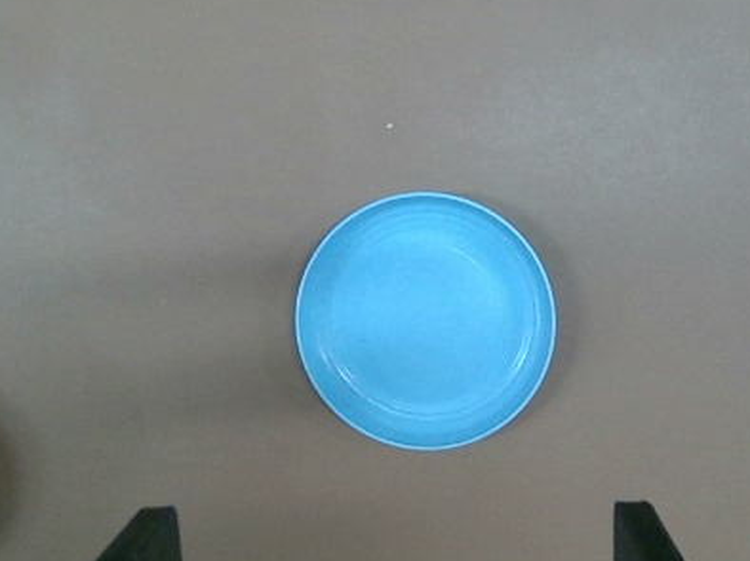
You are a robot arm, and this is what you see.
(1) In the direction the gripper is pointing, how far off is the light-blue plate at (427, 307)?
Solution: about 410 mm
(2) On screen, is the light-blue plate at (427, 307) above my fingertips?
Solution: yes
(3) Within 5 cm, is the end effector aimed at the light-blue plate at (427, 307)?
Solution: yes
